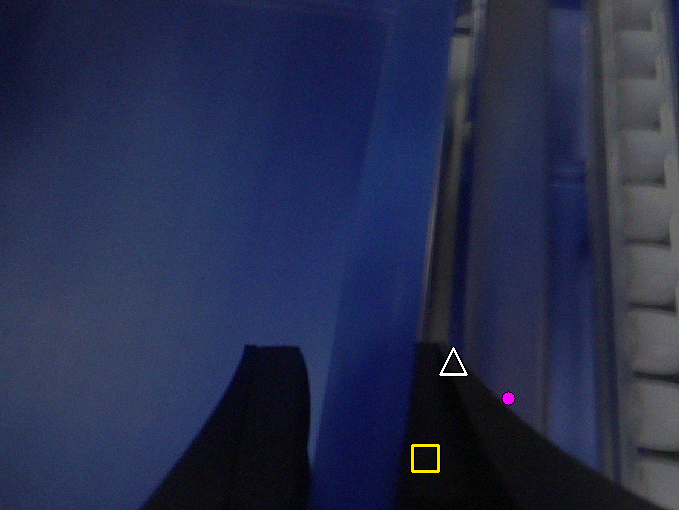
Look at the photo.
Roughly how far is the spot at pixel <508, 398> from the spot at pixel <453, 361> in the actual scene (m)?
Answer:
0.126 metres
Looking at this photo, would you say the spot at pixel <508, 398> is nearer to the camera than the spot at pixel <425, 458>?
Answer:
no
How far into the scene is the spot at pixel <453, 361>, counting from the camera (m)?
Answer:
0.107 metres
